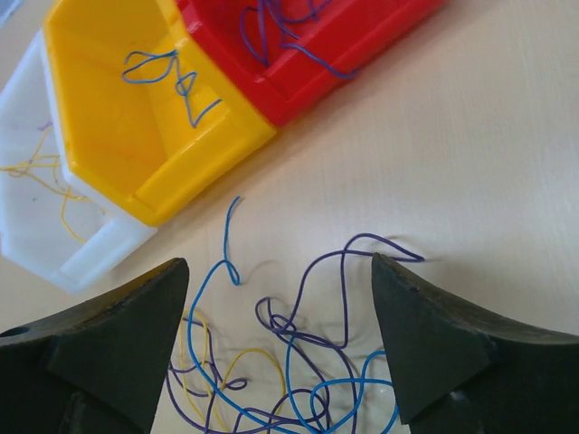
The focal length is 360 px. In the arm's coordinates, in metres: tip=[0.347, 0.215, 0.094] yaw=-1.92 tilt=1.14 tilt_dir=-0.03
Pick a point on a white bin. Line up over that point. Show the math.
White bin: pixel (37, 241)
Going straight down, the gripper lands at: (349, 268)
Gap right in the picture ≈ -0.252 m
Gap up in the picture ≈ 0.029 m
Picture right, in the arm's axes = (cos(yaw), sin(yaw)) = (cos(-1.92), sin(-1.92)) = (-0.342, -0.940)
Picture up, in the arm's axes = (-sin(yaw), cos(yaw)) = (0.940, -0.342)
Move = gap right × picture right + gap up × picture up = -0.252 × (-0.342, -0.940) + 0.029 × (0.940, -0.342) = (0.113, 0.227) m
Goal = tip + move = (0.347, 0.215) + (0.113, 0.227) = (0.460, 0.442) m
Length of the move = √(0.113² + 0.227²) = 0.254 m
Lined up before the move (within 0.02 m)? 0.254 ≥ 0.02, so no
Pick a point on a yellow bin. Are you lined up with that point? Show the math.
Yellow bin: pixel (133, 145)
Going straight down, the gripper lands at: (349, 268)
Gap right in the picture ≈ -0.148 m
Gap up in the picture ≈ 0.095 m
Picture right, in the arm's axes = (cos(yaw), sin(yaw)) = (cos(-1.92), sin(-1.92)) = (-0.342, -0.940)
Picture up, in the arm's axes = (-sin(yaw), cos(yaw)) = (0.940, -0.342)
Move = gap right × picture right + gap up × picture up = -0.148 × (-0.342, -0.940) + 0.095 × (0.940, -0.342) = (0.140, 0.107) m
Goal = tip + move = (0.347, 0.215) + (0.140, 0.107) = (0.487, 0.322) m
Length of the move = √(0.140² + 0.107²) = 0.176 m
Lined up (within 0.02 m)? 0.176 ≥ 0.02, so no
